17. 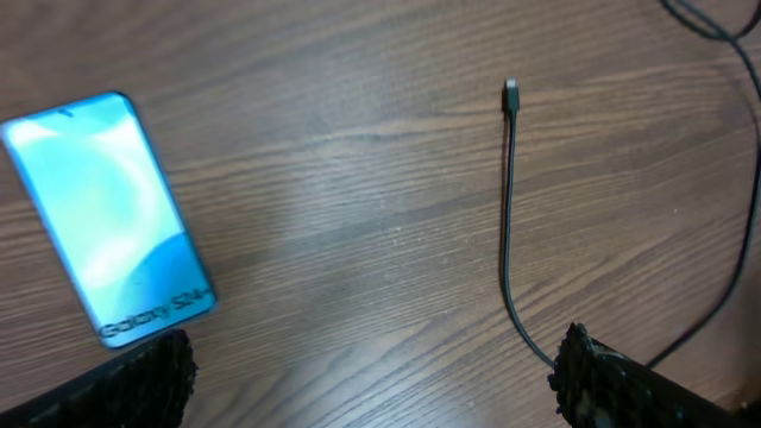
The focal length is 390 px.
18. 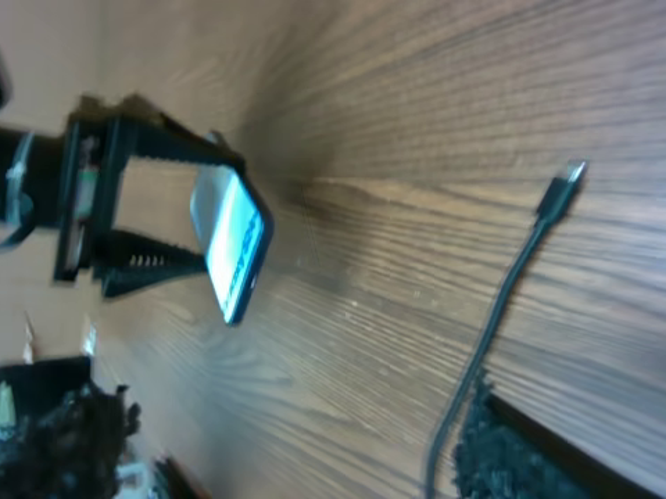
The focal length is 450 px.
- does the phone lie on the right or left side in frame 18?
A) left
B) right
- A)
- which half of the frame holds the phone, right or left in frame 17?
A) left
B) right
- A)
